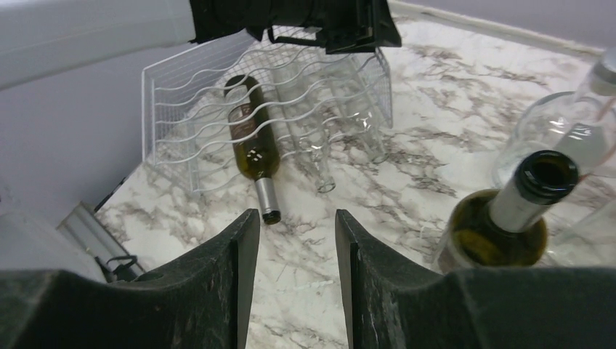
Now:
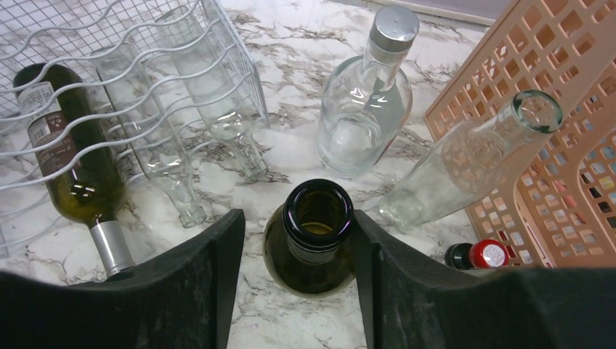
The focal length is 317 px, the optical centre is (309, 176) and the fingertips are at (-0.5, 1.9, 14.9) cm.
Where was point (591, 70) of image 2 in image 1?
out of view
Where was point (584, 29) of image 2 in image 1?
out of view
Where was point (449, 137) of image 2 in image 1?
out of view
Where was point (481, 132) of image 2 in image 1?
out of view
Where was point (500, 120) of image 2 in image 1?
out of view
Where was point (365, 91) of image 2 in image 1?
[569, 122]
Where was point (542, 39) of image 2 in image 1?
out of view
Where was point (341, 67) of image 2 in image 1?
[545, 99]
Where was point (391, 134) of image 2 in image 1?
[586, 168]
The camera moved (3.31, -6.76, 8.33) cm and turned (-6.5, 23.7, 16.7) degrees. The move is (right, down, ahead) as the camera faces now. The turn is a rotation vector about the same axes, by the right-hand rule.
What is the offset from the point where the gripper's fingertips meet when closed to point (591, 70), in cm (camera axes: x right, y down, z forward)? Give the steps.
In image 1: out of view, so can't triangulate
Depth by eye ≈ 22.6 cm
Right of the camera ≈ 20.4 cm
Down from the camera ≈ -7.6 cm
From the fingertips = (right, down, depth) − fingertips = (20.4, -7.6, 22.6) − (-0.5, 1.9, 14.9) = (20.9, -9.5, 7.7) cm
Would the fingertips close on that exact spot? no
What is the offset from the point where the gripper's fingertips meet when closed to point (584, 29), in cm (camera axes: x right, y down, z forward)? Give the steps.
In image 1: out of view, so can't triangulate
Depth by eye ≈ 22.5 cm
Right of the camera ≈ 19.8 cm
Down from the camera ≈ -10.6 cm
From the fingertips = (right, down, depth) − fingertips = (19.8, -10.6, 22.5) − (-0.5, 1.9, 14.9) = (20.3, -12.5, 7.6) cm
Would the fingertips close on that exact spot? no
